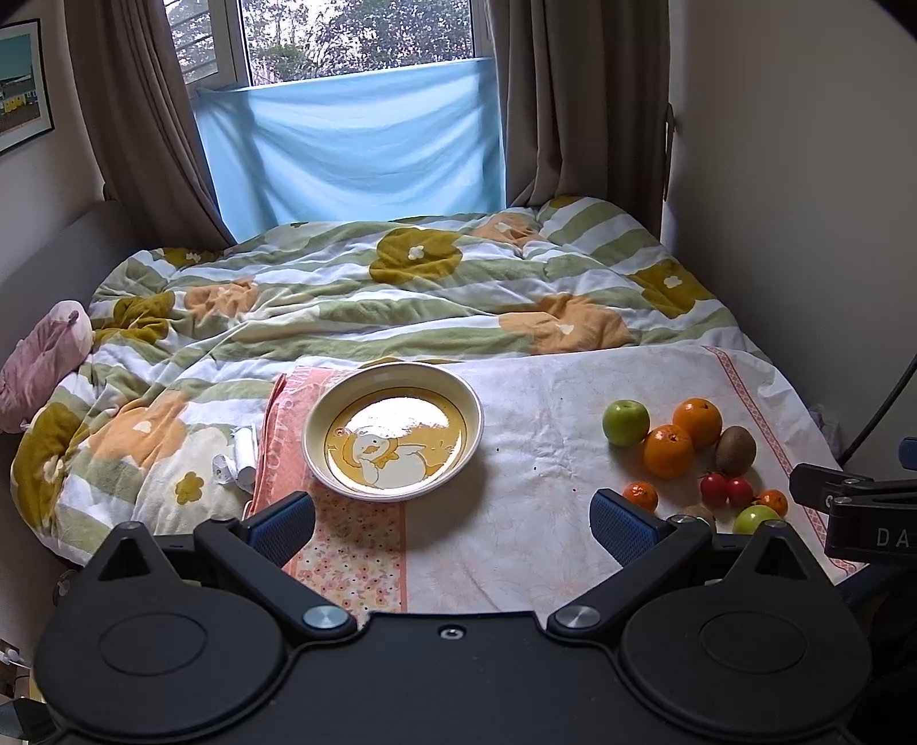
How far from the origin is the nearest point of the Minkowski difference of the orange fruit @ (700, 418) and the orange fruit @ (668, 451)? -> 1.9 cm
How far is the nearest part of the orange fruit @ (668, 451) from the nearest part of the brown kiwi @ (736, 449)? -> 3.3 cm
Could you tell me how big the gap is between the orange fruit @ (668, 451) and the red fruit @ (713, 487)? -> 2.0 cm
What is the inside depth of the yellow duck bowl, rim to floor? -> 2.8 cm
